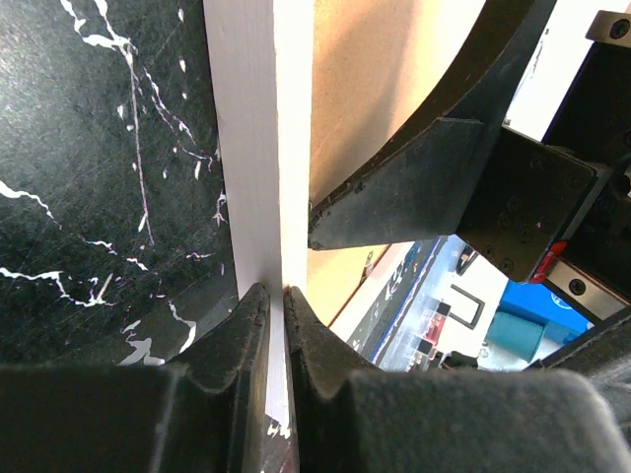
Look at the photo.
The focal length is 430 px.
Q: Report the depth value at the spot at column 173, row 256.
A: 0.118 metres
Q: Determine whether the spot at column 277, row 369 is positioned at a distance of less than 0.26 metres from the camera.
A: yes
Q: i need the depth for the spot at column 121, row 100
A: 0.085 metres
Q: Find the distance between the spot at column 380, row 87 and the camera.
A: 0.178 metres
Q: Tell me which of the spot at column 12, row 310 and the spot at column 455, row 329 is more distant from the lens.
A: the spot at column 455, row 329
